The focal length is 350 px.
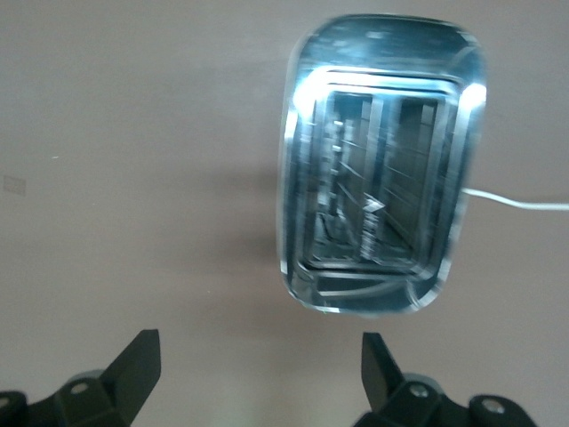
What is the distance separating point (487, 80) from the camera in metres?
0.432

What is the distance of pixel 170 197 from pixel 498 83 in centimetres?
45.4

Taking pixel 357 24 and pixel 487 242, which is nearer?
pixel 357 24

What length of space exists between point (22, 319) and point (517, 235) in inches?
29.40

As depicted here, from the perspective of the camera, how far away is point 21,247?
492 millimetres

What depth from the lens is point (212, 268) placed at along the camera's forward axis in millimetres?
500

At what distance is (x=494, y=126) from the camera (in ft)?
1.467

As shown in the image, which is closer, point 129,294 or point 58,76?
point 58,76

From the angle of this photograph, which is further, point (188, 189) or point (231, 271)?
point (231, 271)

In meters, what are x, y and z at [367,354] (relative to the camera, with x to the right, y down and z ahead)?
(0.033, 0.058, 0.142)

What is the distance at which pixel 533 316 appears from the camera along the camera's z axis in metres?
0.520

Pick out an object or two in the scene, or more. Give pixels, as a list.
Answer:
- toaster (382,223)

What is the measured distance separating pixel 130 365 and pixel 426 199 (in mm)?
259

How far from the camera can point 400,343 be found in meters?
0.534

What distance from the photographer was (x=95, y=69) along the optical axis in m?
0.429

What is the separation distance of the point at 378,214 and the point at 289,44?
25.8 cm

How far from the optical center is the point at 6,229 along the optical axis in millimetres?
484

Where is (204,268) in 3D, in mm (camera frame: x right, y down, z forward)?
(-120, 77, 500)
